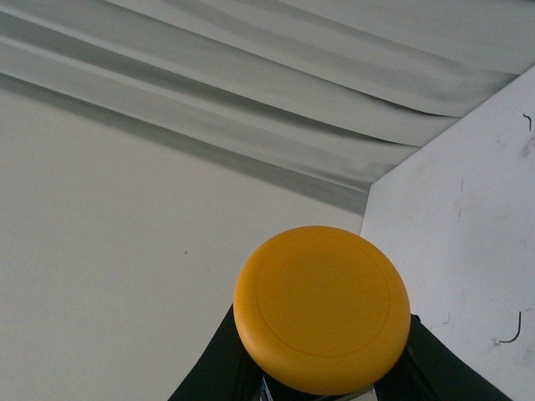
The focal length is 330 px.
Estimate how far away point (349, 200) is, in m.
0.914
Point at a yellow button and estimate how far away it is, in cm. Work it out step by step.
Location: (322, 313)
Edge pixels: (234, 310), (409, 310)
Size in pixels = 409 - 234 = 175 px
Actual size ≈ 3.6 cm
Depth = focal length · actual size / size in pixels = 330 · 3.6 / 175 = 6.8 cm
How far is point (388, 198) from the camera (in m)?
0.774
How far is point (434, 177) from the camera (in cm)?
60.5
